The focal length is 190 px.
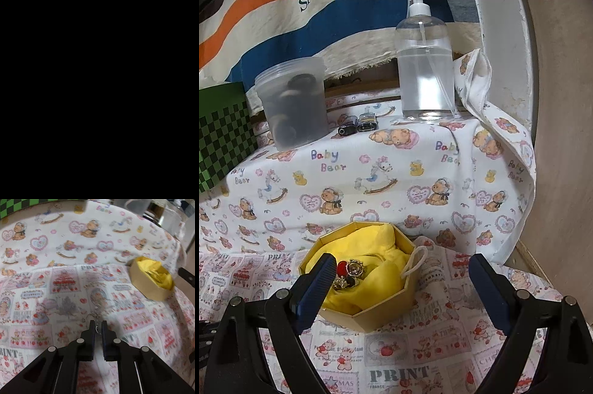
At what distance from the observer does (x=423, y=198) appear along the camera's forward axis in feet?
0.74

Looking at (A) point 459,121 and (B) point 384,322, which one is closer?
(B) point 384,322

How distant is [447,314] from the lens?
14.3 centimetres

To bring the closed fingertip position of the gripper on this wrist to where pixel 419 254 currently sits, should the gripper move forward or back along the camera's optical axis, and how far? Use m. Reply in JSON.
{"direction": "forward", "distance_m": 0.027}

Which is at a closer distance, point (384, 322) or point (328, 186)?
point (384, 322)

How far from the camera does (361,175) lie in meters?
0.20

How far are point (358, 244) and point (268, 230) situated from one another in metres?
0.14

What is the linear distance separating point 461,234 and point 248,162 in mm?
304

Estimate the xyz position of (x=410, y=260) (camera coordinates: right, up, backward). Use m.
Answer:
(0.012, -0.055, -0.154)

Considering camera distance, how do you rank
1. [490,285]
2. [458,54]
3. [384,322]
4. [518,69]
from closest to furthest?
[490,285] < [384,322] < [518,69] < [458,54]

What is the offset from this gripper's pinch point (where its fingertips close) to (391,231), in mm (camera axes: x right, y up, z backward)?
(-11, 4, -73)

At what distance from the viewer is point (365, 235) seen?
21.7cm

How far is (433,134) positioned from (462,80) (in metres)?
0.10

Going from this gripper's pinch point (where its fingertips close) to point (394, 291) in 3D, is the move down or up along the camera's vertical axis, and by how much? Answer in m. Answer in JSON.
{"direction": "down", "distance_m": 0.039}

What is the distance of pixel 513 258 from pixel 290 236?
355mm

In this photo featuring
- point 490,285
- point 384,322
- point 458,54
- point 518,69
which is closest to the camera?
point 490,285

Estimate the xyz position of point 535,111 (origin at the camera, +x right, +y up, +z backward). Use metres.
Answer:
(0.177, 0.113, -0.171)

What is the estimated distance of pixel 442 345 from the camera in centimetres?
12.1

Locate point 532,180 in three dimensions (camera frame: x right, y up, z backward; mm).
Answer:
(166, 22, -182)

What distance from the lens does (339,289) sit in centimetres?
17.0

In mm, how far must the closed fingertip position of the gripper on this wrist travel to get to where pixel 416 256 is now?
31

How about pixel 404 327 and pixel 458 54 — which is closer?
pixel 404 327

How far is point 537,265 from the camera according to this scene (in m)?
0.19

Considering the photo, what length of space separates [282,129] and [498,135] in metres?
0.25

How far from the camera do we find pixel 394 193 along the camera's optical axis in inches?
8.54

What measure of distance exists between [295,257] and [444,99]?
0.30 m

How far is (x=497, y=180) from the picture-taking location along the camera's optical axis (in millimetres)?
223
